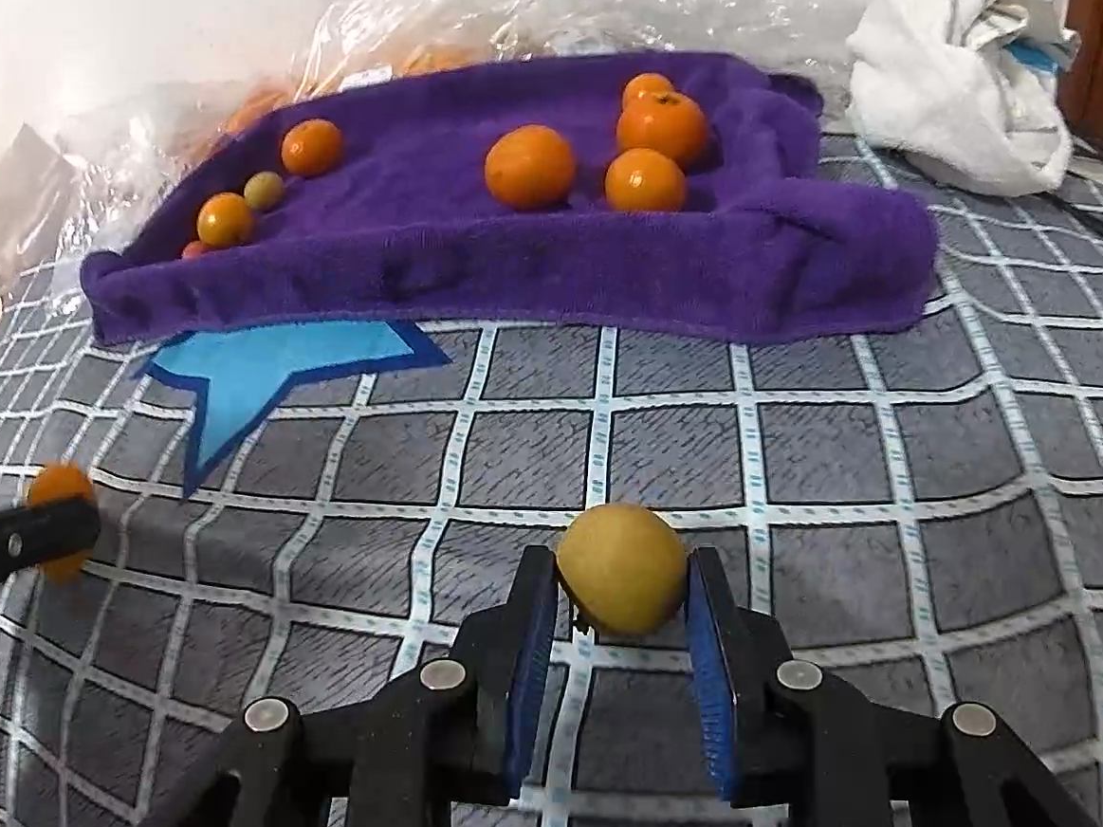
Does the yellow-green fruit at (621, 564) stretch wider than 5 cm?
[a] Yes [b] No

b

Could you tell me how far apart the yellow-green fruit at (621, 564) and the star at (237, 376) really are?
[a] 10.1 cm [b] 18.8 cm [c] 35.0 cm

b

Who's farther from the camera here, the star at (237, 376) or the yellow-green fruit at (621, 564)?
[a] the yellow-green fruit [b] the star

b

